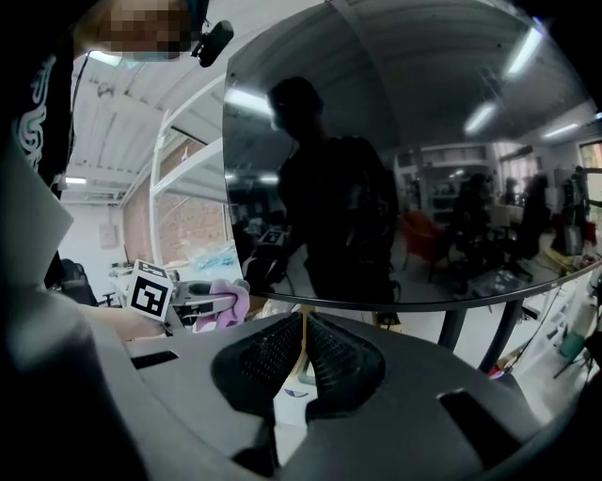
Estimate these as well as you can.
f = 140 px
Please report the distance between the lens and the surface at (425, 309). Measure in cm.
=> 15.1 centimetres.
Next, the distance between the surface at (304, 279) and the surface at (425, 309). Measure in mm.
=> 190 millimetres.
